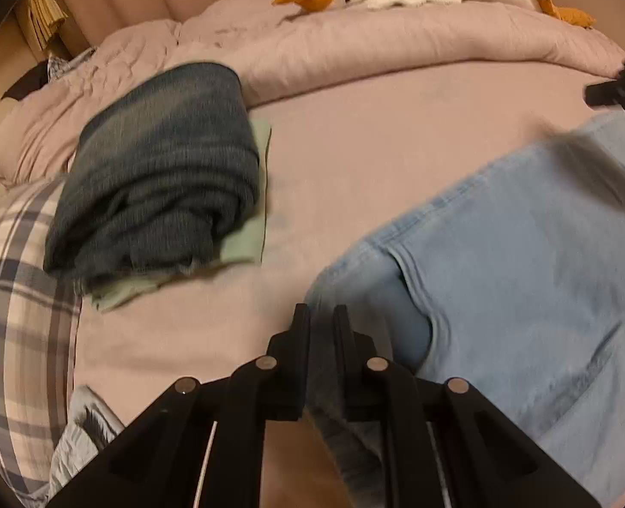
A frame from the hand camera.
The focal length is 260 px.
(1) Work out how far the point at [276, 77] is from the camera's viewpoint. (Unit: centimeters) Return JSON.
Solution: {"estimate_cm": 25.2}
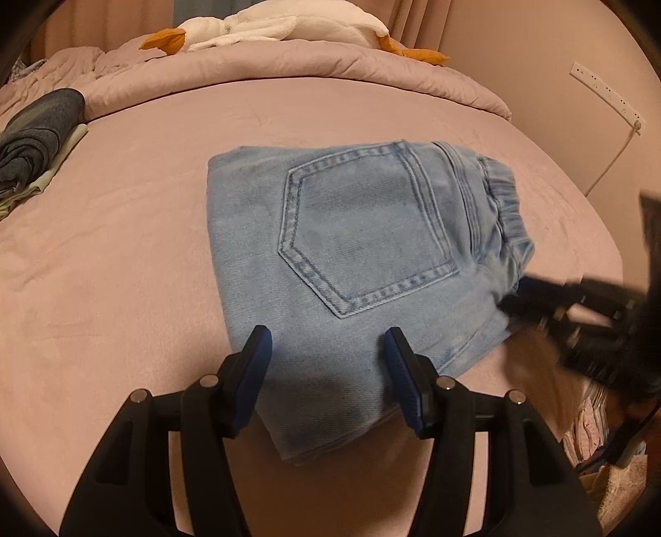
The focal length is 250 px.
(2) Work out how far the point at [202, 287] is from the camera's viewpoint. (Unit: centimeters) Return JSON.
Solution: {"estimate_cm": 13.0}
